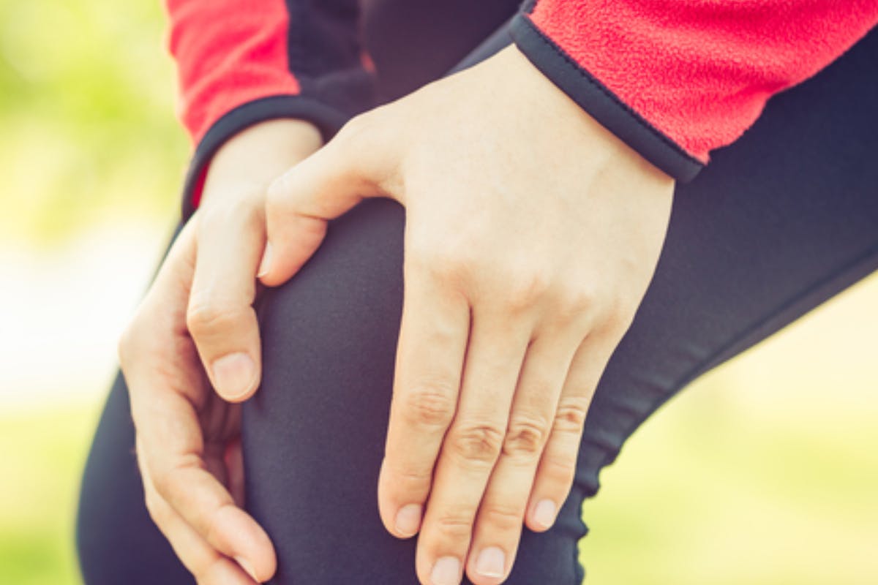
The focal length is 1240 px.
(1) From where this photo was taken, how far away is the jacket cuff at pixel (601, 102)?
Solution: 0.415 meters.
